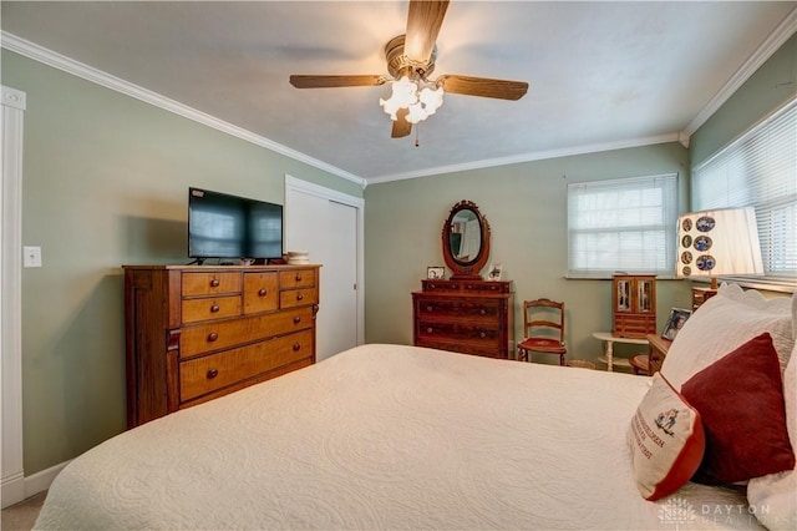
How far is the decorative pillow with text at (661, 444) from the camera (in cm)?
75.9
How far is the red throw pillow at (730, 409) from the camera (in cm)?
76.1
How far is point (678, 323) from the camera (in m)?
2.37
